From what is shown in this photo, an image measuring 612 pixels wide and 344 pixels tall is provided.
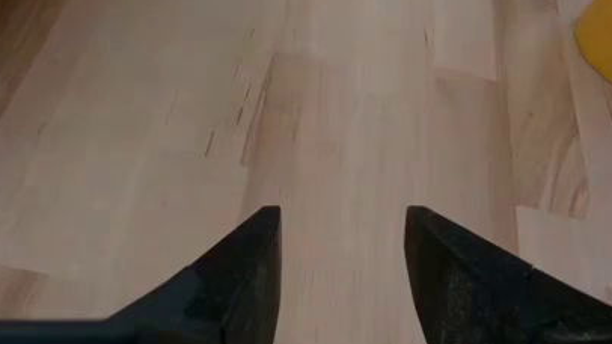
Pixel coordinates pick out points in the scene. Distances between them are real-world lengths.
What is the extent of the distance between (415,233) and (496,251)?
0.018 metres

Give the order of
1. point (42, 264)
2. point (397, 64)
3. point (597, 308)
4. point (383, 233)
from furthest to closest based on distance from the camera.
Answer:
point (397, 64) → point (383, 233) → point (42, 264) → point (597, 308)

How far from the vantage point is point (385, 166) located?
0.246m

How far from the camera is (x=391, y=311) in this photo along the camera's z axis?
0.216 meters

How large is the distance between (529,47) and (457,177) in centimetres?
11.8

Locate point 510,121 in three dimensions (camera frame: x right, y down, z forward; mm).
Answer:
(117, -29, 277)

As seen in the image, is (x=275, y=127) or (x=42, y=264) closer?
(x=42, y=264)

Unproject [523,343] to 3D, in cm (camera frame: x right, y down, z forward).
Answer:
(2.7, 2.1, 6.2)

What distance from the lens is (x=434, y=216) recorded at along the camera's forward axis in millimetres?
102

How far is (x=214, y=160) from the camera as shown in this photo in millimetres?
228

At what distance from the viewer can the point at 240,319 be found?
0.066 meters

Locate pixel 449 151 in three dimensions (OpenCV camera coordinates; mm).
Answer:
(77, -11, 259)

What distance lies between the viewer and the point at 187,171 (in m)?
0.223

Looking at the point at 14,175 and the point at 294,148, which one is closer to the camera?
the point at 14,175

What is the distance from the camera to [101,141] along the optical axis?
0.721 feet

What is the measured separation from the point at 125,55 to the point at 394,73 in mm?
144

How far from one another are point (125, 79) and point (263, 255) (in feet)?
0.602

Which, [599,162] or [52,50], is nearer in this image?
[52,50]

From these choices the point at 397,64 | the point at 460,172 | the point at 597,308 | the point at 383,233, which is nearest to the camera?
the point at 597,308

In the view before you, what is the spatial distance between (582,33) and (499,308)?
0.313 meters

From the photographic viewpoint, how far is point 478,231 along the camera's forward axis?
0.243 metres

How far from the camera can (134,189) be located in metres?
0.214
